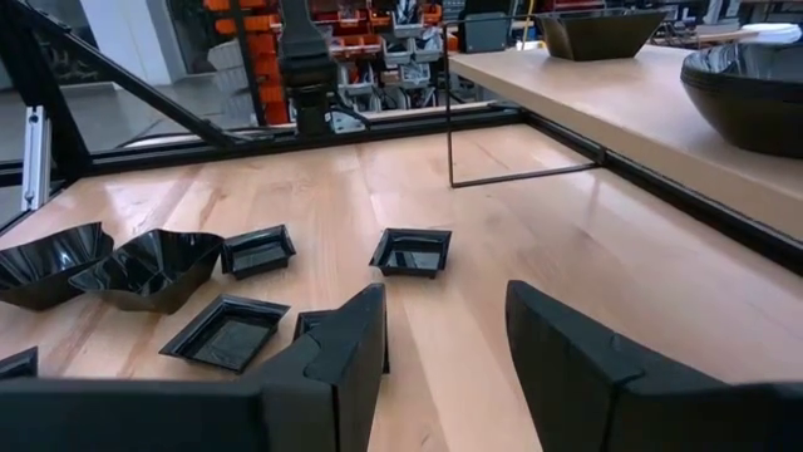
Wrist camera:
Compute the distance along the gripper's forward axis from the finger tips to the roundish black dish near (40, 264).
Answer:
0.25 m
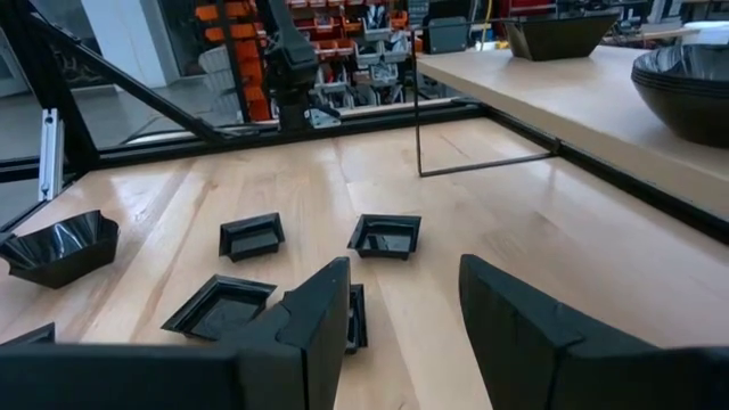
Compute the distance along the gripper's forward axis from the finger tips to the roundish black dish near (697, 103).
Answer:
0.05 m
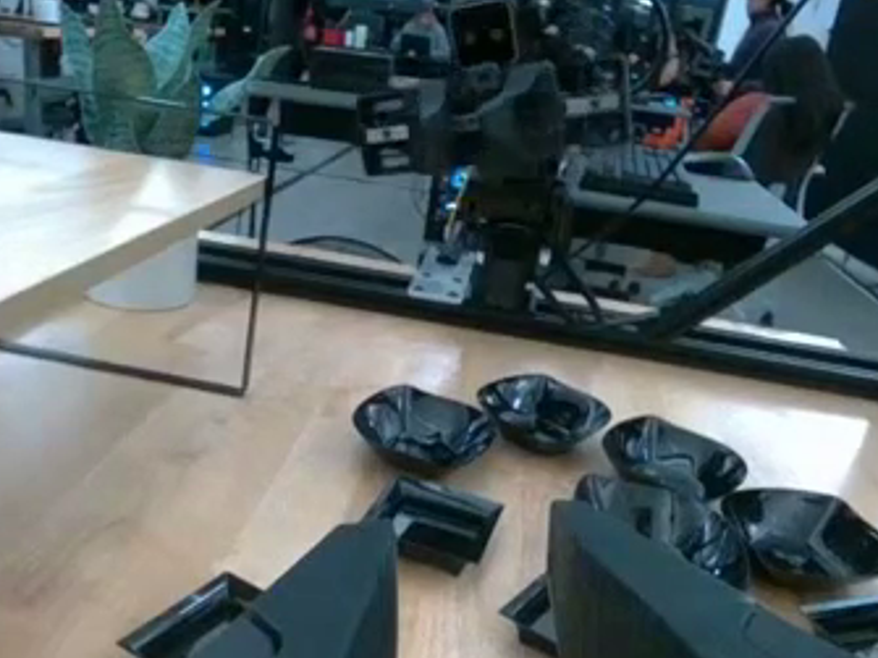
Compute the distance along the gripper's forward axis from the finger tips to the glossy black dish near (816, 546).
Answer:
0.28 m
